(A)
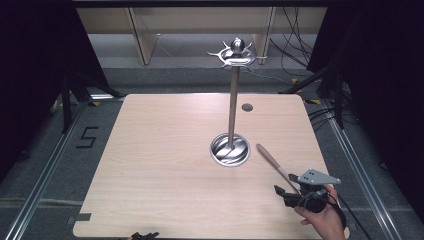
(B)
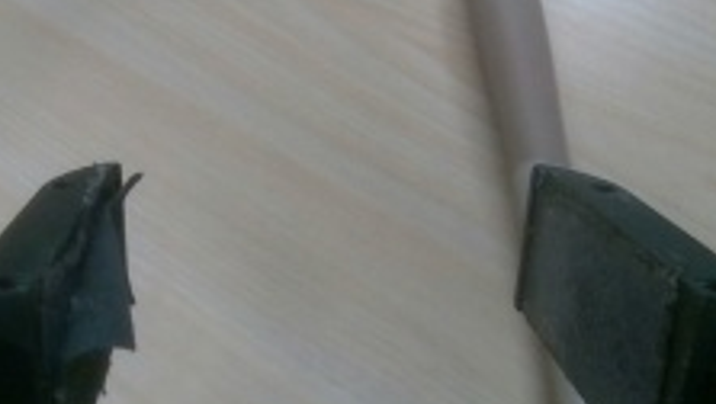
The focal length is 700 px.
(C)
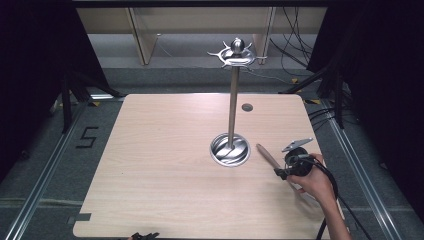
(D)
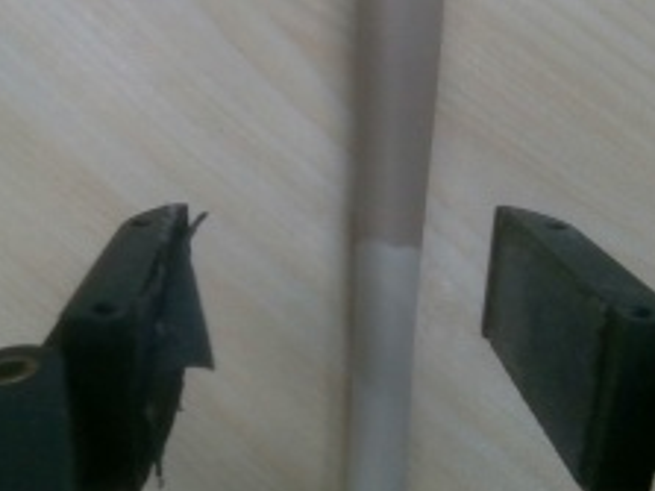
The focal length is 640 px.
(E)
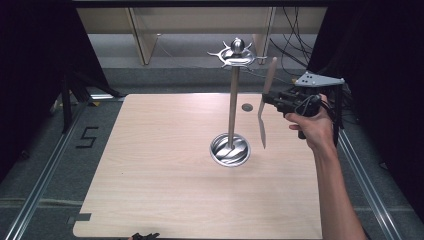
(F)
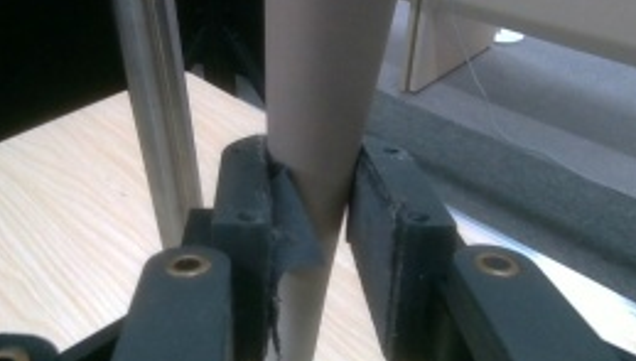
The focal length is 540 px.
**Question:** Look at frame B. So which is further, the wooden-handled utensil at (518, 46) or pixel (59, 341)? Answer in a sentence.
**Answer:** The wooden-handled utensil at (518, 46) is further away.

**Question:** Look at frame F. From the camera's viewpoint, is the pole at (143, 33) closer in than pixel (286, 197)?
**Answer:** no

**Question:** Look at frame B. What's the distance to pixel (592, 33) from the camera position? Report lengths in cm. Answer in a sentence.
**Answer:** Its depth is about 24.1 cm.

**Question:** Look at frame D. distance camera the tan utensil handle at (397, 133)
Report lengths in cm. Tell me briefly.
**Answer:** 16.6 cm or so.

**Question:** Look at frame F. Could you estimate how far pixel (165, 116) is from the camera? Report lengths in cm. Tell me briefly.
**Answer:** Looks like 15.7 cm.

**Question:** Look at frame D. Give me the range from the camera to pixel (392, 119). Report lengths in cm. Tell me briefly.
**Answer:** About 16.5 cm.

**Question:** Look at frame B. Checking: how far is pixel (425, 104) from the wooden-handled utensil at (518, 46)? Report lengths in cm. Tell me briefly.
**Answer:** roughly 3.5 cm

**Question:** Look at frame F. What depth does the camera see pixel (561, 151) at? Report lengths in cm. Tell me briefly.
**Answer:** Roughly 178.1 cm.

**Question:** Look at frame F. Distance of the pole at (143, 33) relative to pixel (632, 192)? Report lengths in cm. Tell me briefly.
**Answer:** ~177.2 cm

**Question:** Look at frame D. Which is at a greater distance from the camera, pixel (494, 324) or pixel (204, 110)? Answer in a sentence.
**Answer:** It would be pixel (204, 110).

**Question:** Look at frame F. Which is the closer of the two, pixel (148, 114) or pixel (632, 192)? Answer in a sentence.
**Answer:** Pixel (148, 114) is nearer.

